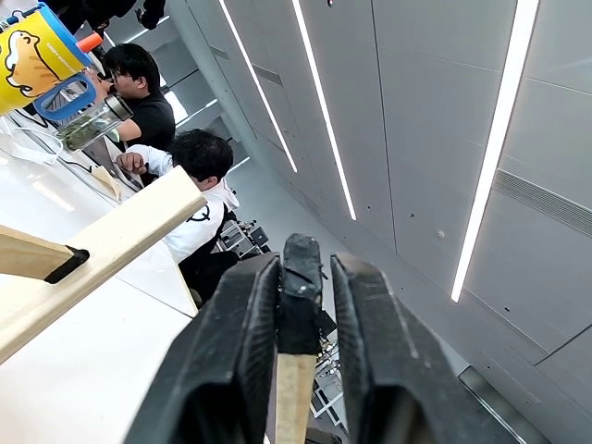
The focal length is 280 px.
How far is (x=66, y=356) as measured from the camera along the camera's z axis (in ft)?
0.996

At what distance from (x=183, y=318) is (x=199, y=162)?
57.6cm

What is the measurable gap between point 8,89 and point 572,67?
2.198 meters

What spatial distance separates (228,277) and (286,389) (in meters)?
0.048

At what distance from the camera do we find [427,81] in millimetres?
2174

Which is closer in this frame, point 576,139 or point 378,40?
point 576,139

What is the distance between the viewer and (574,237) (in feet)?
6.587

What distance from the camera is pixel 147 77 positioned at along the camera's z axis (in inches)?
54.48

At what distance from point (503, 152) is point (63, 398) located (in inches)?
101.16

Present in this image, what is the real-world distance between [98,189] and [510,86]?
2.187 metres

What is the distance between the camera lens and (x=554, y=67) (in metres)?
1.478

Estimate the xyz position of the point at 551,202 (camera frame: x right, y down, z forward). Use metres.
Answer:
(1.767, -0.289, 1.984)

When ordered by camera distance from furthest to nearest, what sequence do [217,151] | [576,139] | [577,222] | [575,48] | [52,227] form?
[577,222], [576,139], [575,48], [217,151], [52,227]

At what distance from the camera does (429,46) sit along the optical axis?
1.991 metres

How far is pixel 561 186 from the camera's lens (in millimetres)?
1854

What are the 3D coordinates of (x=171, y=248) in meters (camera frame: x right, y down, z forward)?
(-0.471, 0.021, 1.010)

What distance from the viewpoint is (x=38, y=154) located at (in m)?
0.546

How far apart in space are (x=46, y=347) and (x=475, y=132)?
260.5 centimetres

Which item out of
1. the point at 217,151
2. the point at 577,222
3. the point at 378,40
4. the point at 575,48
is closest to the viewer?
the point at 217,151

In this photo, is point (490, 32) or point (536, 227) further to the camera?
point (536, 227)

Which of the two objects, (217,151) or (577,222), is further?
(577,222)

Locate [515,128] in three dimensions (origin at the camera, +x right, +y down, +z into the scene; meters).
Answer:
(1.417, -0.762, 1.863)

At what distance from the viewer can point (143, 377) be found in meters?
0.390
